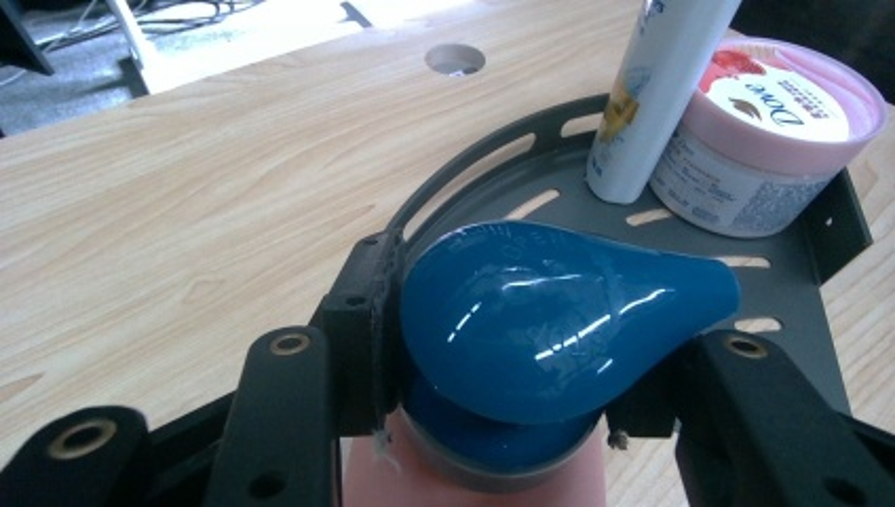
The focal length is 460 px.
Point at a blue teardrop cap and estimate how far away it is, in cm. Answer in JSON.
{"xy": [549, 317], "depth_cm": 7.2}
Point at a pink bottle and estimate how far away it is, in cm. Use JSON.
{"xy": [475, 470], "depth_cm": 8.0}
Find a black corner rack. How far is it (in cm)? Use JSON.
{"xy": [803, 263], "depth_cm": 25.7}
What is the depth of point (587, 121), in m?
0.31
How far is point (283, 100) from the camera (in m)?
0.34
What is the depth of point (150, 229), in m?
0.26
